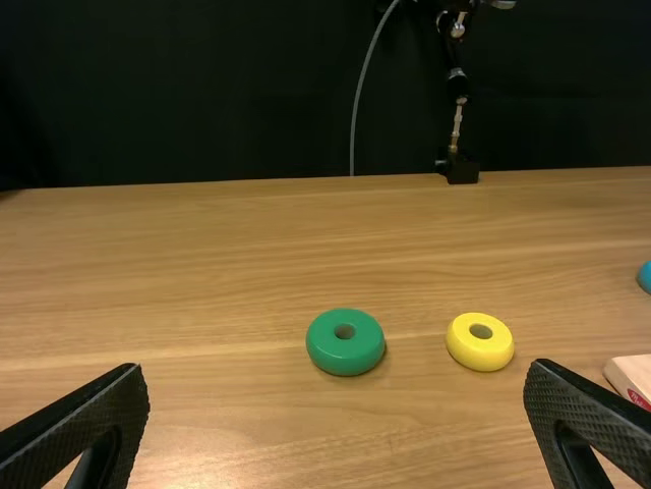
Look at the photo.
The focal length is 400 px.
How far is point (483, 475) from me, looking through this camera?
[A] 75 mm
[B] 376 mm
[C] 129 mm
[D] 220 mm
[D] 220 mm

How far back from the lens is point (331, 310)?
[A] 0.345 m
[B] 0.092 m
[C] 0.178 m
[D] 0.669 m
[A] 0.345 m

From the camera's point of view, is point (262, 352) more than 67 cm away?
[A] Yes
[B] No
[B] No

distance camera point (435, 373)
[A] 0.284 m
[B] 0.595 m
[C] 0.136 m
[A] 0.284 m

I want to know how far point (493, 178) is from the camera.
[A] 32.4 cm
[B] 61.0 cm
[B] 61.0 cm

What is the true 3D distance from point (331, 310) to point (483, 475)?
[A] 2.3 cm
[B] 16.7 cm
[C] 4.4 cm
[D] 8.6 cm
[B] 16.7 cm

